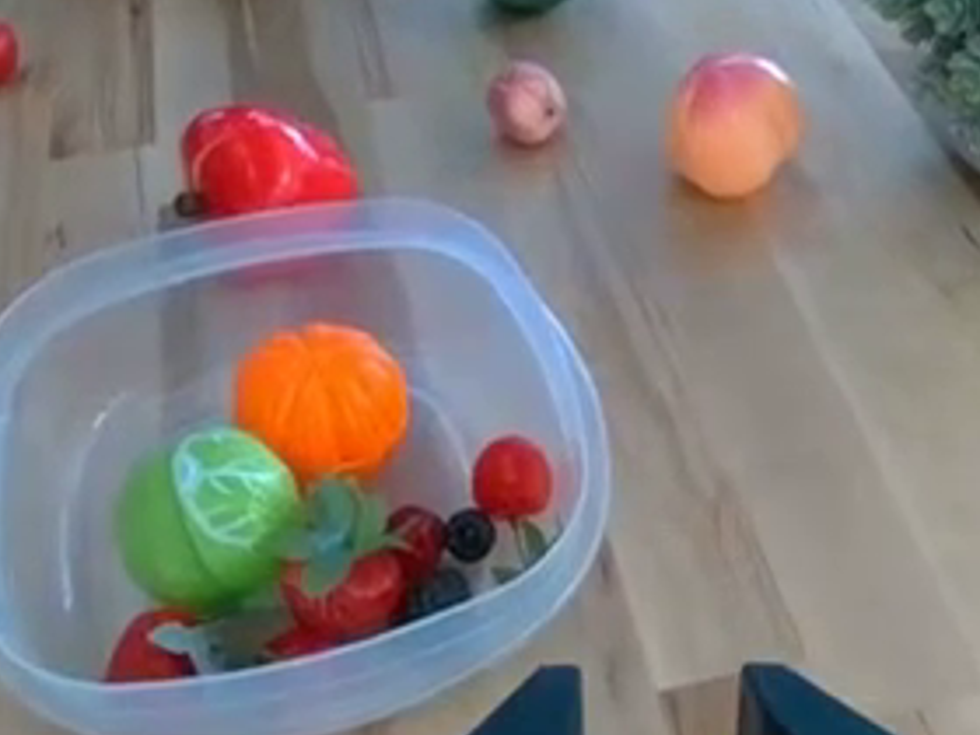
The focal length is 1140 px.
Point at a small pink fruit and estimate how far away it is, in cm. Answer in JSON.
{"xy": [526, 99], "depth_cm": 45.3}
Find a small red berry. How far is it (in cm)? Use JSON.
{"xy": [512, 484], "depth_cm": 33.1}
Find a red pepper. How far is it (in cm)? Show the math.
Pixel: (260, 162)
Opposite edges: (183, 161), (348, 161)
Size in pixels = 348 − 183 = 165 px
Real size ≈ 5.6 cm
Depth = focal length × real size / size in pixels = 1140 × 5.6 / 165 = 38.7 cm
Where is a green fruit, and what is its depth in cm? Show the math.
Pixel: (208, 498)
Opposite edges: (123, 560), (295, 481)
Size in pixels = √((295 − 123)² + (560 − 481)²) = 189 px
Real size ≈ 4.9 cm
Depth = focal length × real size / size in pixels = 1140 × 4.9 / 189 = 29.6 cm
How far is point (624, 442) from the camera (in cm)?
37.2
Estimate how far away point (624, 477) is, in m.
0.364
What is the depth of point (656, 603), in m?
0.335
